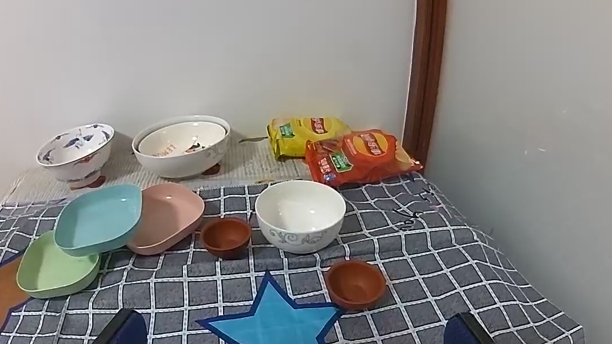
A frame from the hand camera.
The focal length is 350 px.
To reach the green plate located at (47, 273), the pink plate located at (173, 208) would have to move horizontally in the image, toward the left.
Measured against the white bowl located at (300, 214), the green plate located at (47, 273) falls to the left in the image.
To get the small brown bowl located at (356, 286) to the position of the pink plate located at (173, 208), move it in camera terms 27.5 centimeters to the left, 9.7 centimeters up and 12.7 centimeters forward.
Vertical direction in the photo, the white bowl located at (300, 214) to the green plate located at (47, 273): down.
